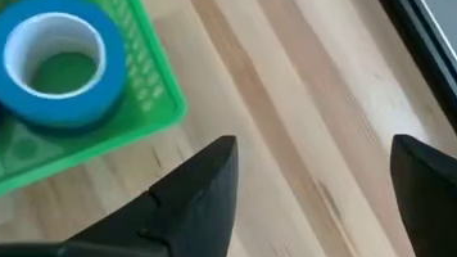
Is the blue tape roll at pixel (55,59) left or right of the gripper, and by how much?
Left by 5.4 in
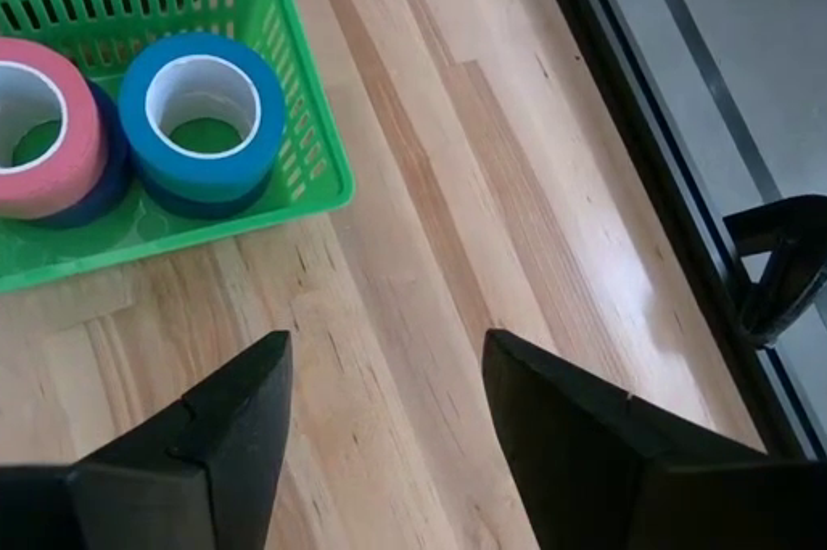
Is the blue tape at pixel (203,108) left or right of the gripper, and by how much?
Left by 2.9 in
